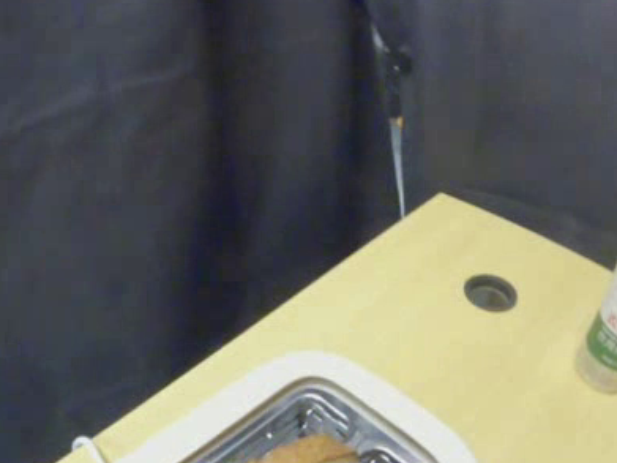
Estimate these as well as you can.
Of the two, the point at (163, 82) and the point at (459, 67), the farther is the point at (459, 67).
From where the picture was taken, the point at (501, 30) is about 55 centimeters away.
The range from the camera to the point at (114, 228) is 50 centimeters.
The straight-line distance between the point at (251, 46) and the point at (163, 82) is 12 centimeters.
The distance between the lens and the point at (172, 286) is 57 centimeters.
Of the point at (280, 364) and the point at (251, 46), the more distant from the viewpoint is the point at (251, 46).
